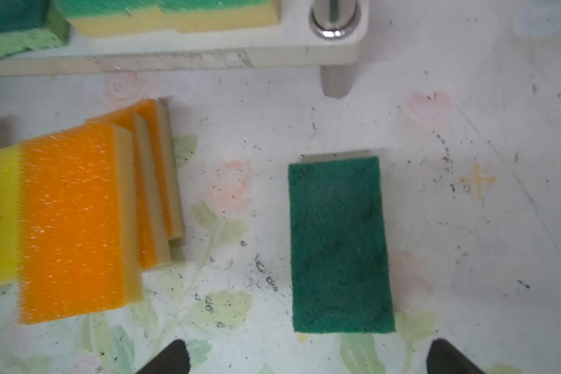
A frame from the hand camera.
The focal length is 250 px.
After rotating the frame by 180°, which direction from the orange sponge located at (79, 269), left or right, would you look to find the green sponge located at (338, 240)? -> left
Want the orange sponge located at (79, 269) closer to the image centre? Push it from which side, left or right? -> left
